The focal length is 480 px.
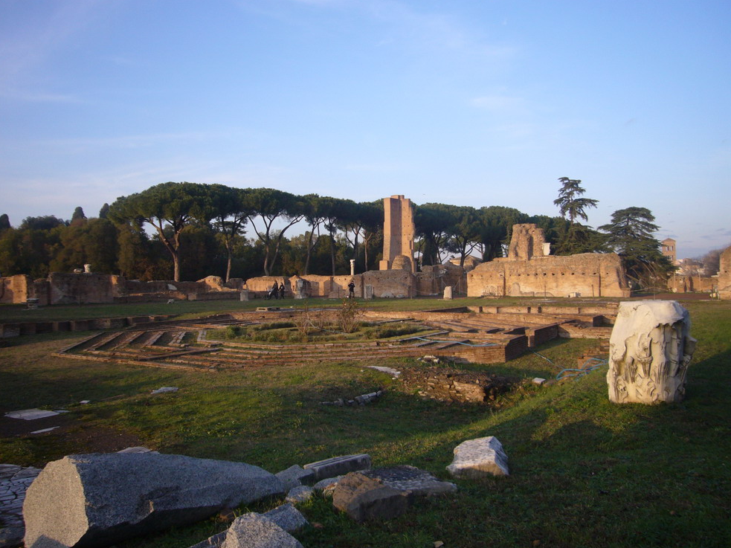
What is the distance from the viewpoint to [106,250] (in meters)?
40.3

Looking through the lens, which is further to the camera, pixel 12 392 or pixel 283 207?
pixel 283 207

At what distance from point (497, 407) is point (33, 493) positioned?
19.6ft

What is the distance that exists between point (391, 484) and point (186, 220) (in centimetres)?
4024

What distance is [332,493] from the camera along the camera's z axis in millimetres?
3233

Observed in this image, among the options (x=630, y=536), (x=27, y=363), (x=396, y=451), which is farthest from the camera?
(x=27, y=363)

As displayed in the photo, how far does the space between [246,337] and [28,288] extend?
19.4 meters

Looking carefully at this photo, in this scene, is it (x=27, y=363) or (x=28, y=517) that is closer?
(x=28, y=517)

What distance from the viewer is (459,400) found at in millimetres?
7612

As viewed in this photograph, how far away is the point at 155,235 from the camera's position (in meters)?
43.7

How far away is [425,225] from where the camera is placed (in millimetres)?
54070

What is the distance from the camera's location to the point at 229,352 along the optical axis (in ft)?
38.7

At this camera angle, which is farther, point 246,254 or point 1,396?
point 246,254

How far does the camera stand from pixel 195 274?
43.9 m

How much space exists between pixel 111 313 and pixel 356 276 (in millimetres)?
18692

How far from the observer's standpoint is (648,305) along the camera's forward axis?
5192mm

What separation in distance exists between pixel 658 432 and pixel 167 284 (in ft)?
112

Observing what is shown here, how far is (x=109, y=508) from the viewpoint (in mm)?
2696

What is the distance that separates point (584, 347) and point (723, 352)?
4363 millimetres

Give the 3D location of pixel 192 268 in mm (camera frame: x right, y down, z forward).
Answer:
(-15570, -532, 43457)

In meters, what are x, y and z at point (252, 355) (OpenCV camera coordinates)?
(-2.64, 1.91, 11.25)

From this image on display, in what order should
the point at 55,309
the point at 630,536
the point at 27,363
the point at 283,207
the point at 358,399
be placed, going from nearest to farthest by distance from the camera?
the point at 630,536, the point at 358,399, the point at 27,363, the point at 55,309, the point at 283,207

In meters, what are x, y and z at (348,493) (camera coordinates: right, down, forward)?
(-0.11, 1.38, 3.02)
